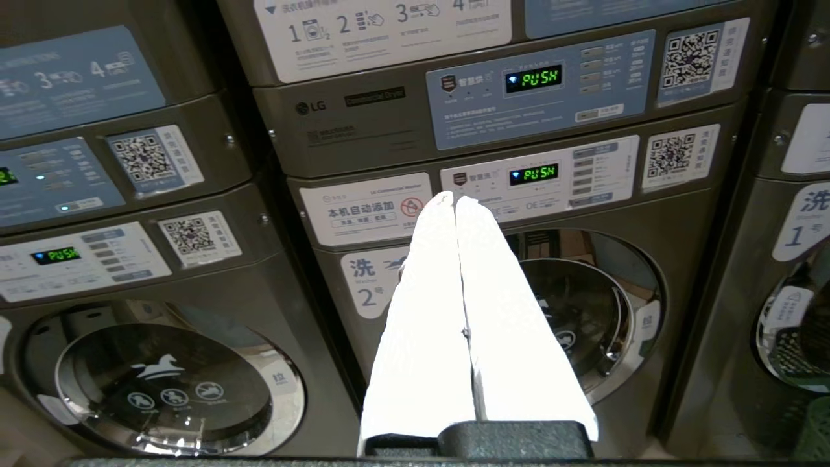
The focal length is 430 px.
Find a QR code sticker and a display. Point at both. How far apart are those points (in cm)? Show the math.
QR code sticker: at (692, 49), depth ≈ 53.3 cm
Display: at (537, 78), depth ≈ 53.6 cm
Difference in the image plane ≈ 19.7 cm
Depth difference = 53.6 - 53.3 = 0.3 cm
Distance = √(difference in the image plane² + depth difference²) = √(19.7² + 0.3²) = 19.7 cm
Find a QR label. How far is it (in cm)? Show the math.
Position in the image: (200, 235)
Opposite edges: (170, 245), (230, 230)
Size in the image = √((230 - 170)² + (245 - 230)²) = 62 px
Physical size ≈ 9.7 cm
Depth = focal length × physical size / size in the image = 430 × 9.7 / 62 = 67.3 cm
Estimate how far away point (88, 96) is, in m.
0.525
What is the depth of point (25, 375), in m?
0.836
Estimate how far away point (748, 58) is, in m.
0.552
